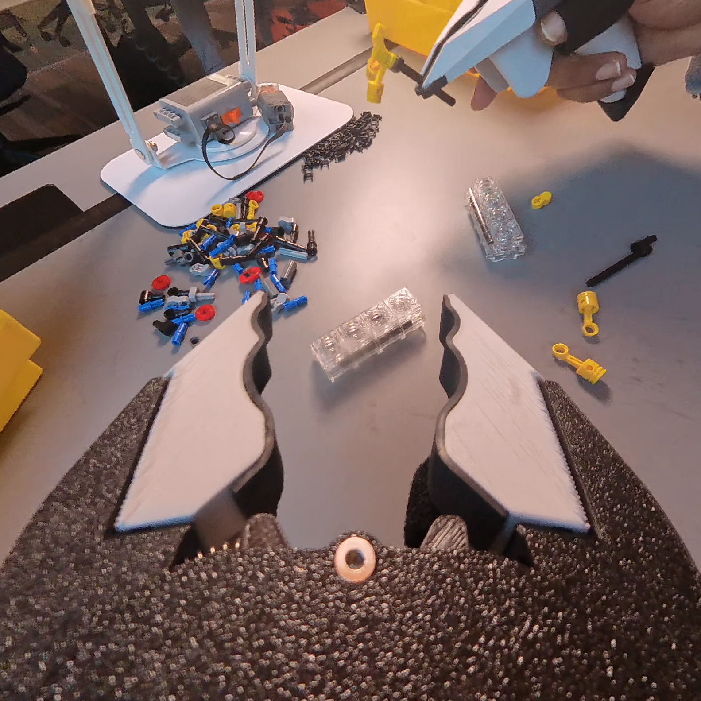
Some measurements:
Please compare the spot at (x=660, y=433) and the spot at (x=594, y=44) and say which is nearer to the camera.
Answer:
the spot at (x=660, y=433)
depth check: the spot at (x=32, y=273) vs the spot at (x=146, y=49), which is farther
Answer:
the spot at (x=146, y=49)
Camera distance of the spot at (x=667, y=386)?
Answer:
173 mm
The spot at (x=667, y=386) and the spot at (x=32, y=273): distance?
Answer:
435 mm
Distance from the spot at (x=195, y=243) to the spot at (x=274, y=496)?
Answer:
230 mm
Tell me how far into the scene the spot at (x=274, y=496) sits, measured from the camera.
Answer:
85 mm
